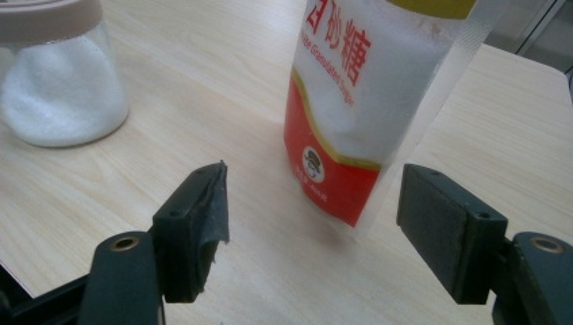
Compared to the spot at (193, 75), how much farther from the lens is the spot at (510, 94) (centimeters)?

About 4.6 cm

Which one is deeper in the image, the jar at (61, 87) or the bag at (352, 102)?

The jar

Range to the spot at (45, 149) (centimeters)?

About 20.9 cm

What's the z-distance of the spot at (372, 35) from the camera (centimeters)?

About 11.3 cm

